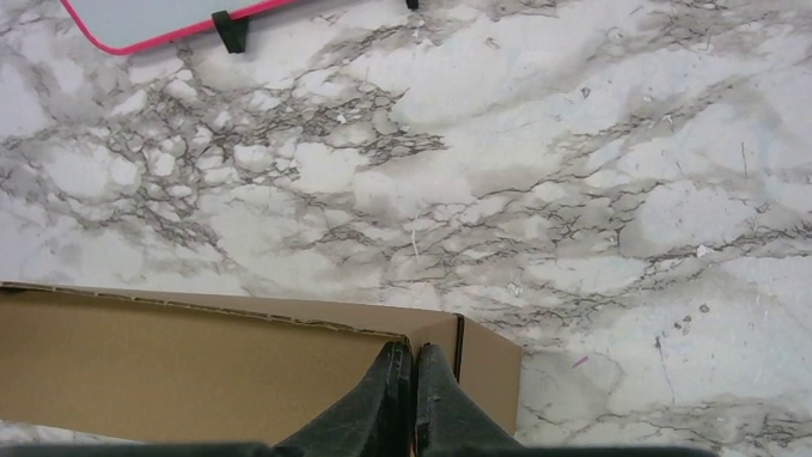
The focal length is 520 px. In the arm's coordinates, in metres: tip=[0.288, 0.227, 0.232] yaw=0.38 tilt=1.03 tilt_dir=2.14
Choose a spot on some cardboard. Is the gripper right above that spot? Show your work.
Cardboard: pixel (141, 365)
Where the gripper would land: (512, 355)
Error right in the picture ≈ -0.137 m
Error up in the picture ≈ -0.002 m
Picture right, in the arm's axes = (cos(yaw), sin(yaw)) = (cos(0.38), sin(0.38)) = (0.929, 0.371)
Picture up, in the arm's axes = (-sin(yaw), cos(yaw)) = (-0.371, 0.929)
Move = error right × picture right + error up × picture up = -0.137 × (0.929, 0.371) + (-0.002) × (-0.371, 0.929) = (-0.127, -0.053) m
Target = tip + move = (0.288, 0.227) + (-0.127, -0.053) = (0.161, 0.174) m
Distance to move = √((-0.127)² + (-0.053)²) = 0.138 m
Lined up (within 0.02 m)? 0.138 ≥ 0.02, so no
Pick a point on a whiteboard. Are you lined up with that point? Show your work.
Whiteboard: pixel (127, 24)
Where the gripper would land: (512, 355)
Error right in the picture ≈ -0.312 m
Error up in the picture ≈ 0.278 m
Picture right, in the arm's axes = (cos(yaw), sin(yaw)) = (cos(0.38), sin(0.38)) = (0.929, 0.371)
Picture up, in the arm's axes = (-sin(yaw), cos(yaw)) = (-0.371, 0.929)
Move = error right × picture right + error up × picture up = -0.312 × (0.929, 0.371) + 0.278 × (-0.371, 0.929) = (-0.393, 0.143) m
Target = tip + move = (0.288, 0.227) + (-0.393, 0.143) = (-0.105, 0.370) m
Distance to move = √((-0.393)² + 0.143²) = 0.418 m
Lined up (within 0.02 m)? 0.418 ≥ 0.02, so no
